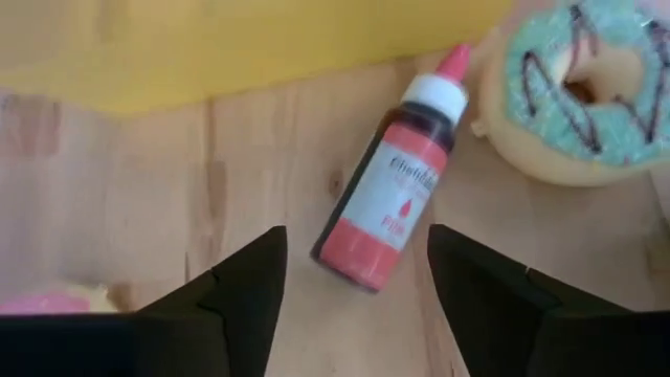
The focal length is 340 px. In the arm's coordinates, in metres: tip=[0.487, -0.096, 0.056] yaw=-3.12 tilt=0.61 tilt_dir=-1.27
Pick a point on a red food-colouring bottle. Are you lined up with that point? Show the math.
Red food-colouring bottle: pixel (393, 204)
Where the gripper would land, going straight down: (372, 245)
Gap right in the image ≈ 0.008 m
Gap up in the image ≈ 0.016 m
Image right, in the arm's axes = (cos(yaw), sin(yaw)) = (cos(-3.12), sin(-3.12)) = (-1.000, -0.022)
Image up, in the arm's axes = (-sin(yaw), cos(yaw)) = (0.022, -1.000)
Move = gap right × image right + gap up × image up = 0.008 × (-1.000, -0.022) + 0.016 × (0.022, -1.000) = (-0.008, -0.016) m
Goal = tip + move = (0.487, -0.096) + (-0.008, -0.016) = (0.479, -0.112) m
Length of the move = √((-0.008)² + (-0.016)²) = 0.018 m
Lined up (within 0.02 m)? 0.018 < 0.02, so yes
